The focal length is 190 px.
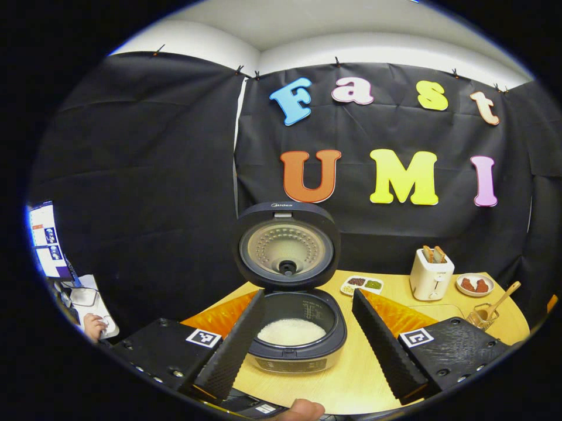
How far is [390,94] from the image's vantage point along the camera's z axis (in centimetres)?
67.1

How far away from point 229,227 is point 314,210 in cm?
82.5

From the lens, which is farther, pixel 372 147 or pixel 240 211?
pixel 240 211

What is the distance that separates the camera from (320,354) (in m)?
0.212

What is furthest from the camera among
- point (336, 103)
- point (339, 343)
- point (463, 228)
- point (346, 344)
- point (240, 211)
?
point (240, 211)

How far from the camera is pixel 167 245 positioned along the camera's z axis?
2.718ft

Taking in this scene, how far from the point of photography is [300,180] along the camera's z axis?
3.016ft

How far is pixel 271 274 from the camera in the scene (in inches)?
16.54

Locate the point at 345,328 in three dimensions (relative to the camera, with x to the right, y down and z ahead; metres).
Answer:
(0.106, 0.250, 0.265)

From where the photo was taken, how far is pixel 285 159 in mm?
941

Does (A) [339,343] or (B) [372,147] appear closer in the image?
(A) [339,343]

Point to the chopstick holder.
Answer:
[483,316]

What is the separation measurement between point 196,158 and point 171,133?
222mm

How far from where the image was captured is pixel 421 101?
0.596 metres

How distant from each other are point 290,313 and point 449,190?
878 millimetres

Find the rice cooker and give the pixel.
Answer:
(297, 339)

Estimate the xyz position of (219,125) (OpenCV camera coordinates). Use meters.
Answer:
(-0.378, -0.553, 0.949)

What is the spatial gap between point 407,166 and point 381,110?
0.357 metres

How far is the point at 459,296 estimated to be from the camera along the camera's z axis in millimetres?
361
